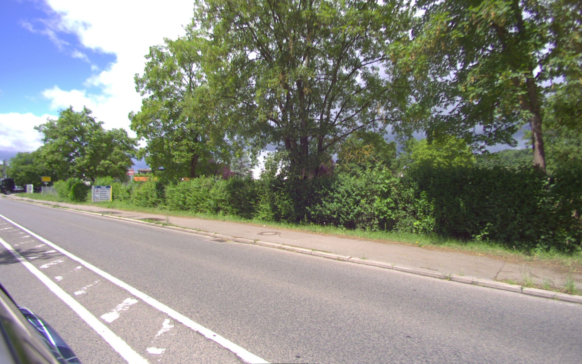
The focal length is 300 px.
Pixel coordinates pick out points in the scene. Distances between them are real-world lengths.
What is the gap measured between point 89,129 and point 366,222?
107 ft

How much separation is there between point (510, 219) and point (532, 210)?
1.63ft

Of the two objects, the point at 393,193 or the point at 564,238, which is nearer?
the point at 564,238

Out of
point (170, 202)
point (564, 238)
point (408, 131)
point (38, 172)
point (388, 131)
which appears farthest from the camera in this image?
point (38, 172)

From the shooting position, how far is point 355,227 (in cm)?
1181

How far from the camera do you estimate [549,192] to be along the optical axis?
7.19 meters

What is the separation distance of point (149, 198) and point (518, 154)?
2108cm

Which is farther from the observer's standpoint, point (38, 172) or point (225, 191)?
point (38, 172)

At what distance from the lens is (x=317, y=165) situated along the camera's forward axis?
11.7 m

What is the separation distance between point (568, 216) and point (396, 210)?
4.08 m

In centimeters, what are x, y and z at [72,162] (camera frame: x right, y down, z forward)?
(-2289, -193, 3238)

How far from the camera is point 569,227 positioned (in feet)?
23.1

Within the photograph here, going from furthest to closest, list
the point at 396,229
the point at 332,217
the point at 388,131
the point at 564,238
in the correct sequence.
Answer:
the point at 388,131 > the point at 332,217 > the point at 396,229 > the point at 564,238

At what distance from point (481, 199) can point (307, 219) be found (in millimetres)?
5782

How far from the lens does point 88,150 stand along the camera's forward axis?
3071 cm

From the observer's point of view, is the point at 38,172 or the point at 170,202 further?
the point at 38,172

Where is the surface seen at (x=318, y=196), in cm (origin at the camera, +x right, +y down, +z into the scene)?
(123, 58, 1172)

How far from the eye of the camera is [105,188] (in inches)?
1055

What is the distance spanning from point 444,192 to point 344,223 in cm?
365

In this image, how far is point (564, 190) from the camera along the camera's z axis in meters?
7.03

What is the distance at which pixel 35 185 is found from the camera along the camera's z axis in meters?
60.8

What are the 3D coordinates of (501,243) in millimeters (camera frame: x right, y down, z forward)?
(5344, 1506, 7527)

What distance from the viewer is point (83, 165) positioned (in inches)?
1198
